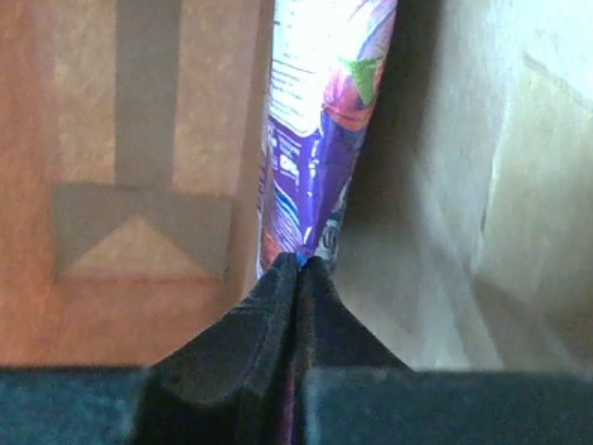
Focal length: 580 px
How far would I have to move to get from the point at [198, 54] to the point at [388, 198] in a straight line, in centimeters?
~18.3 cm
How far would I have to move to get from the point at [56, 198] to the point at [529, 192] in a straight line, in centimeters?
~30.1 cm
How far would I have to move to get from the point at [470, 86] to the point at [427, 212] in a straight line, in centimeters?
~4.0 cm
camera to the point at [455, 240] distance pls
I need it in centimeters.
15.5 cm.
